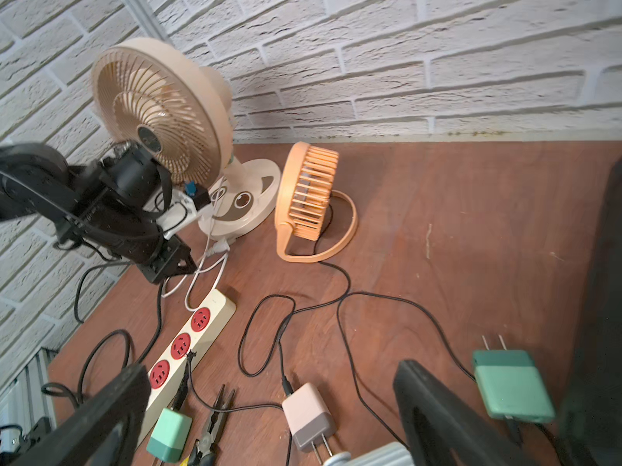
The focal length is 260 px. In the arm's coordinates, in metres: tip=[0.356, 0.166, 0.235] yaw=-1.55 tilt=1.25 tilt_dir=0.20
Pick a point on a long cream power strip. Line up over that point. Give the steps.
Long cream power strip: pixel (201, 329)
Going straight down, the gripper lands at: (392, 445)
Error right in the picture ≈ -0.232 m
Error up in the picture ≈ 0.137 m
Picture right, in the arm's axes = (cos(yaw), sin(yaw)) = (cos(-1.55), sin(-1.55)) = (0.021, -1.000)
Picture up, in the arm's axes = (-sin(yaw), cos(yaw)) = (1.000, 0.021)
Move = error right · picture right + error up · picture up = -0.232 · (0.021, -1.000) + 0.137 · (1.000, 0.021) = (0.132, 0.235) m
New position = tip + move = (0.356, 0.166) + (0.132, 0.235) = (0.488, 0.401) m
Distance to move = √(0.132² + 0.235²) = 0.270 m
Lined up already (within 0.02 m)? 0.270 ≥ 0.02, so no
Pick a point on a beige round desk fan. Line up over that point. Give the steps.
Beige round desk fan: pixel (162, 99)
Going straight down, the gripper lands at: (392, 445)
Error right in the picture ≈ -0.165 m
Error up in the picture ≈ 0.349 m
Picture right, in the arm's axes = (cos(yaw), sin(yaw)) = (cos(-1.55), sin(-1.55)) = (0.021, -1.000)
Picture up, in the arm's axes = (-sin(yaw), cos(yaw)) = (1.000, 0.021)
Move = error right · picture right + error up · picture up = -0.165 · (0.021, -1.000) + 0.349 · (1.000, 0.021) = (0.346, 0.172) m
New position = tip + move = (0.356, 0.166) + (0.346, 0.172) = (0.702, 0.338) m
Distance to move = √(0.346² + 0.172²) = 0.386 m
Lined up already (within 0.02 m)? 0.386 ≥ 0.02, so no
